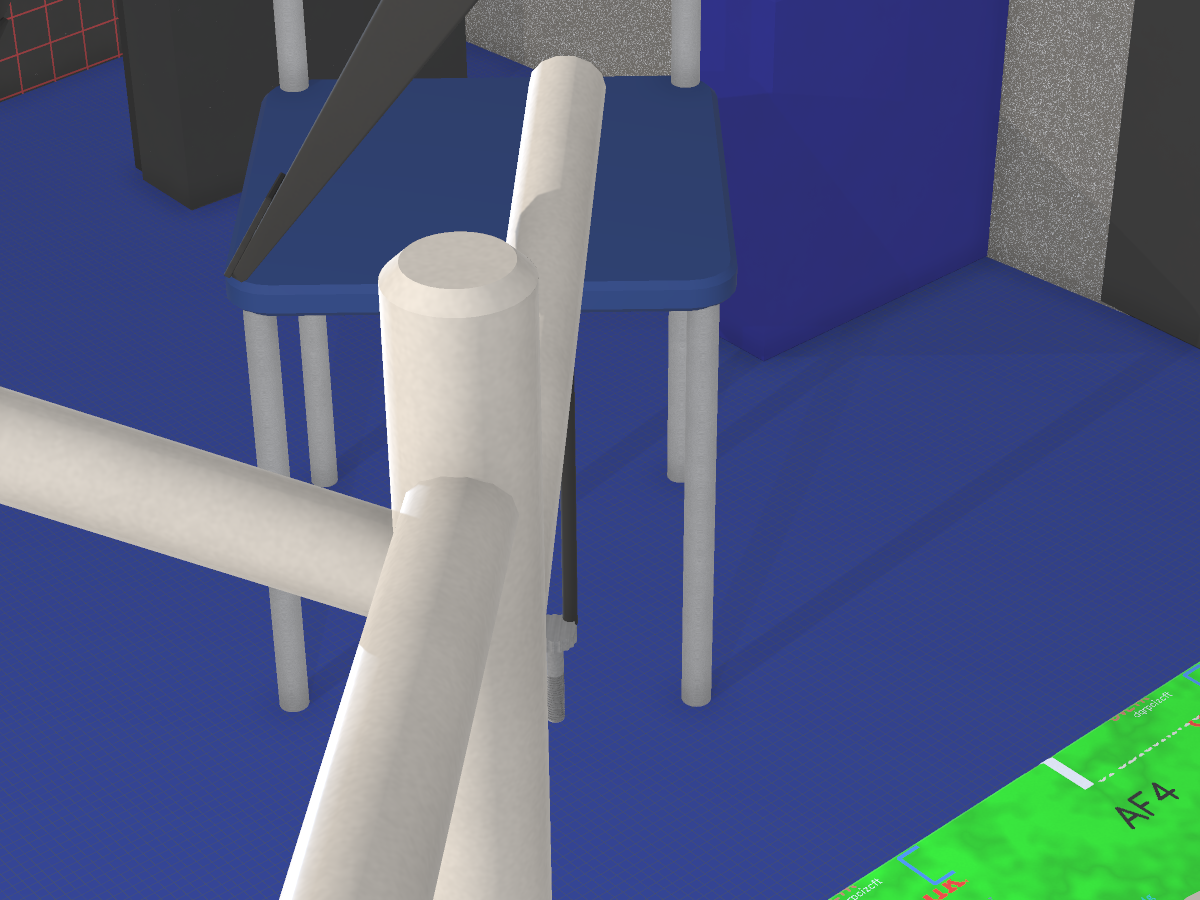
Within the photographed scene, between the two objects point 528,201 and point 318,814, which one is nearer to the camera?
point 318,814

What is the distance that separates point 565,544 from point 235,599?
7.317 feet

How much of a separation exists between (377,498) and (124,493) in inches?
98.04

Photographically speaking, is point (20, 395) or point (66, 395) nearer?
point (20, 395)

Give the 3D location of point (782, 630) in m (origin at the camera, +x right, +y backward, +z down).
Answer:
(0.179, -2.546, 0.177)

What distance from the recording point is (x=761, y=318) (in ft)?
9.65

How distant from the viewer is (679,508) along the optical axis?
272.5cm

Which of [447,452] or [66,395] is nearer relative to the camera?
[447,452]

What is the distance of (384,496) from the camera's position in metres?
2.75

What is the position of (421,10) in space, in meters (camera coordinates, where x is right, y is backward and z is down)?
(-0.033, -0.476, -0.081)

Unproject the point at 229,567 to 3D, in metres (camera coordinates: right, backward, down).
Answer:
(-0.038, -0.266, 0.012)

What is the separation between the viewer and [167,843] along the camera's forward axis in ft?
7.52

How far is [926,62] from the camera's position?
115.66 inches

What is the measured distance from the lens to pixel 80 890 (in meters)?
2.24

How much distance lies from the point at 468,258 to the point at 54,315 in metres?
2.90

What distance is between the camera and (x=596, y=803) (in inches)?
91.82

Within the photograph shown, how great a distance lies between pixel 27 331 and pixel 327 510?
2.85 metres

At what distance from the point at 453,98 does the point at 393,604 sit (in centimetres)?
229.5

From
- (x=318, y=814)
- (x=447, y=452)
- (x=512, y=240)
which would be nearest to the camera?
(x=318, y=814)

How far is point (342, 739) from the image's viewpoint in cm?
21.4

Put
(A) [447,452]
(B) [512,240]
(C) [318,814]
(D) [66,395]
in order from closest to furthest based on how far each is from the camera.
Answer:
(C) [318,814], (A) [447,452], (B) [512,240], (D) [66,395]

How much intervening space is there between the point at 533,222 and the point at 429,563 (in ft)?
0.35

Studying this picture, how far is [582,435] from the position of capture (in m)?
2.85
